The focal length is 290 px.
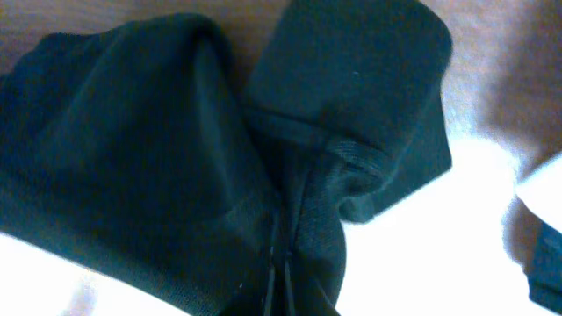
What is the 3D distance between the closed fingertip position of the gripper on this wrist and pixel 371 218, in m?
0.13

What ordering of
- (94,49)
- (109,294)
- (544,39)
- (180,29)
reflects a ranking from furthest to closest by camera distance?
1. (109,294)
2. (94,49)
3. (180,29)
4. (544,39)

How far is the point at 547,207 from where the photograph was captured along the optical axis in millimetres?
136

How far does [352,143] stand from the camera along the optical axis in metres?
0.17

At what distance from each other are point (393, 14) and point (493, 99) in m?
0.07

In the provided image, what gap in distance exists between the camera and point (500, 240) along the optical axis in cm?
19.1

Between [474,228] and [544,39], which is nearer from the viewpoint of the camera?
[544,39]

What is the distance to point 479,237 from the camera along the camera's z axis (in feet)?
0.63

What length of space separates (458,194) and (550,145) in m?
0.05

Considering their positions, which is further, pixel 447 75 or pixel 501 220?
pixel 501 220

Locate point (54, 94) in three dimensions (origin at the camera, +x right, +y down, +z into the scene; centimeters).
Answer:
(-16.8, -4.7, 21.1)

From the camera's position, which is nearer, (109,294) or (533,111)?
(533,111)

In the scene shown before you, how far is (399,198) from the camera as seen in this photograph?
195 mm

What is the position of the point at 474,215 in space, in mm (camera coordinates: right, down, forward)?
(131, 39, 188)

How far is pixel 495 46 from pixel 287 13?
0.378 ft

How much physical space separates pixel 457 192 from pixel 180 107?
0.20 m

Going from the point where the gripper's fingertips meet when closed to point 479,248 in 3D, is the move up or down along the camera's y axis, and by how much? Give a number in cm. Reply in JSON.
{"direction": "down", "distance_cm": 2.9}

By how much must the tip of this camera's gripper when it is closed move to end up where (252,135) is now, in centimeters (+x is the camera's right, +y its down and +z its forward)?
(-1.7, -4.9, 9.7)

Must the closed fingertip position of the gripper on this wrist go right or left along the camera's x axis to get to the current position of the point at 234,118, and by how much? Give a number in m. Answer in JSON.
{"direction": "left", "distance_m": 0.029}

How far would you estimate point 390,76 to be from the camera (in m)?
0.17

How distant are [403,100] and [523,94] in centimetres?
6.3

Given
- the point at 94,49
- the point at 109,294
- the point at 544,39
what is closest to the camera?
the point at 544,39

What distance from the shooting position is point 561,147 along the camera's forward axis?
0.526 feet

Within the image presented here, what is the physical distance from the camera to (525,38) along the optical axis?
14.6cm

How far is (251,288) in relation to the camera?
0.06 m

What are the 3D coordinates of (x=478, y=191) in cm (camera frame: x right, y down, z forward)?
(12.9, 2.2, 18.2)

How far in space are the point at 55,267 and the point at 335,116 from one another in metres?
0.39
